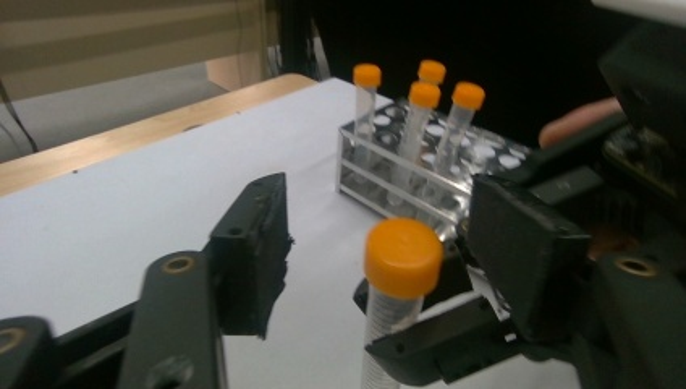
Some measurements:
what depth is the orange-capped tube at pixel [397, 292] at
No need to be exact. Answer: About 4 in
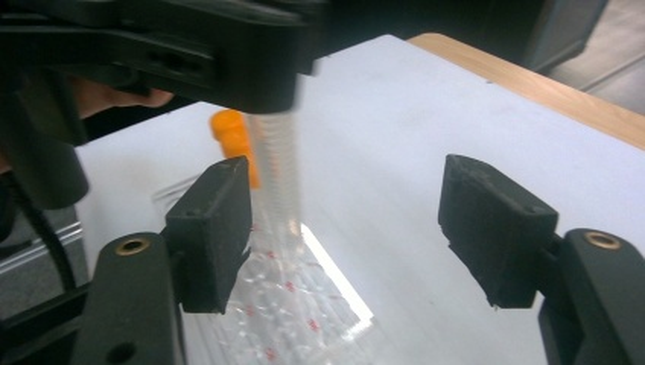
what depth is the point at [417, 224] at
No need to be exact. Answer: About 11 in
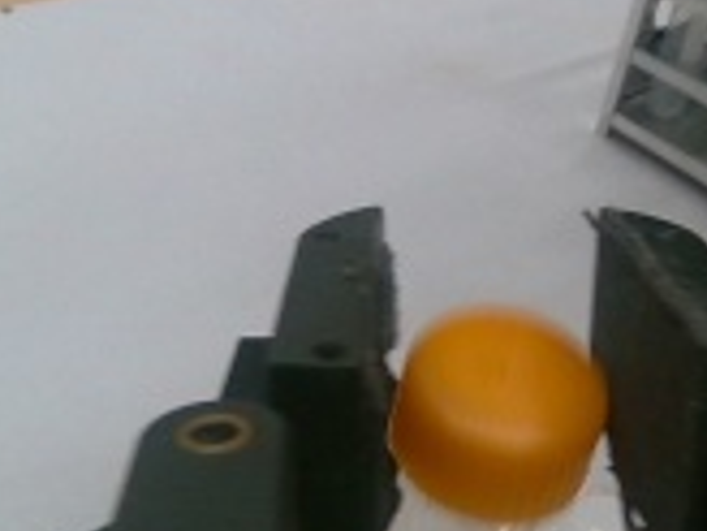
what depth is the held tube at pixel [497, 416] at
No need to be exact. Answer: About 4 in
